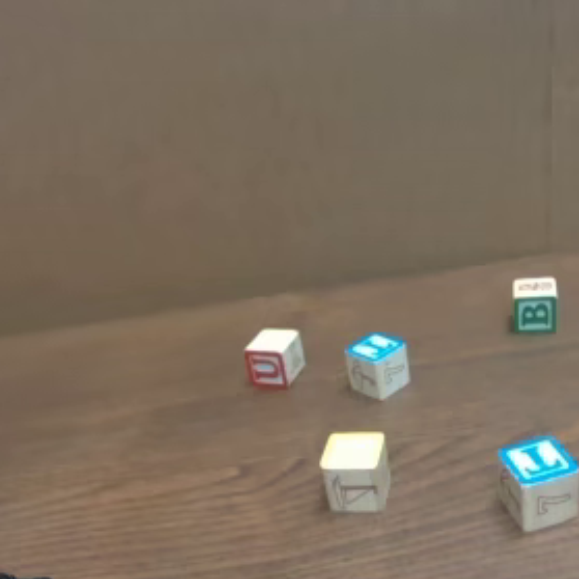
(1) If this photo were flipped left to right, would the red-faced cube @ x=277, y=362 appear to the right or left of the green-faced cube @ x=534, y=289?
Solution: right
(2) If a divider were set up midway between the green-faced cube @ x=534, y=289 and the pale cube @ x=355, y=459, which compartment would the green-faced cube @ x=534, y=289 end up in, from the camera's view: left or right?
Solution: right
